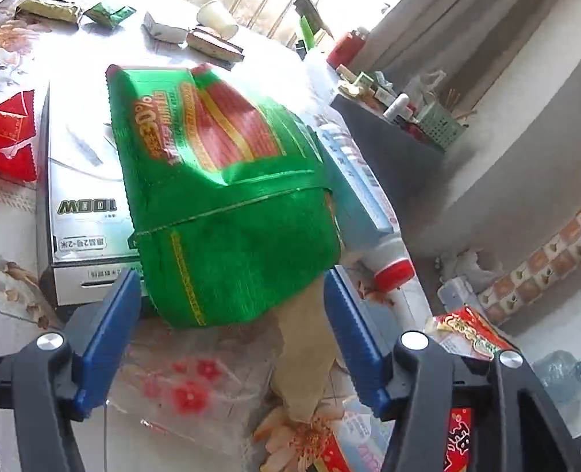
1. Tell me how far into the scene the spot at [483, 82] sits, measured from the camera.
around 127.1 cm
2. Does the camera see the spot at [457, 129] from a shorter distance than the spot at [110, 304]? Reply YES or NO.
NO
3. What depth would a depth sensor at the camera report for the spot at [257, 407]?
around 22.7 cm
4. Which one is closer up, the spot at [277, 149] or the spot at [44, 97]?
the spot at [277, 149]
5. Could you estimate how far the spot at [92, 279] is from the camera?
around 18.5 cm
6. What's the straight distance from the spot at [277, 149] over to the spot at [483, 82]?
around 148.9 cm
